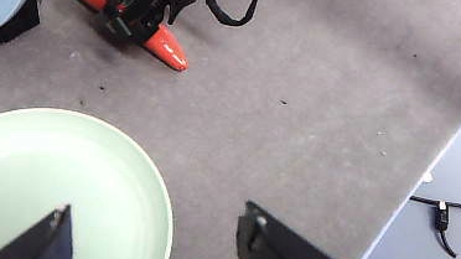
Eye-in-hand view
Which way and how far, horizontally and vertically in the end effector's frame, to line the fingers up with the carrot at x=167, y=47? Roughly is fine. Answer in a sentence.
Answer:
It's 1 centimeter right and 6 centimeters down in the gripper's frame.
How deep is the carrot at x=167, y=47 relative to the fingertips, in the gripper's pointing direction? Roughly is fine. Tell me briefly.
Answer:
Around 40 centimeters forward.
